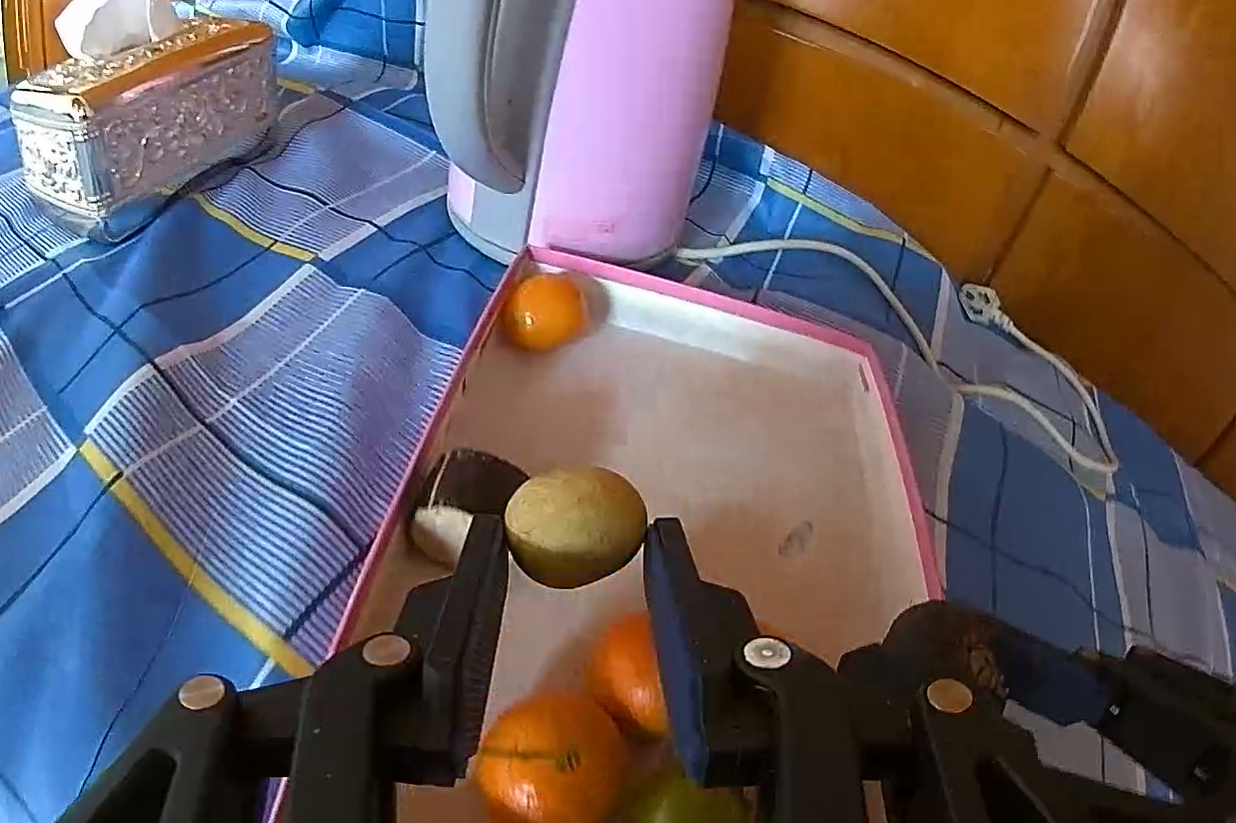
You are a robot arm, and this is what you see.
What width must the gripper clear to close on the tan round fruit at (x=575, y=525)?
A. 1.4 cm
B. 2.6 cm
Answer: B
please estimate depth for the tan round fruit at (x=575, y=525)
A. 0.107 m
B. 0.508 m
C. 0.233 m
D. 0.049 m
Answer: A
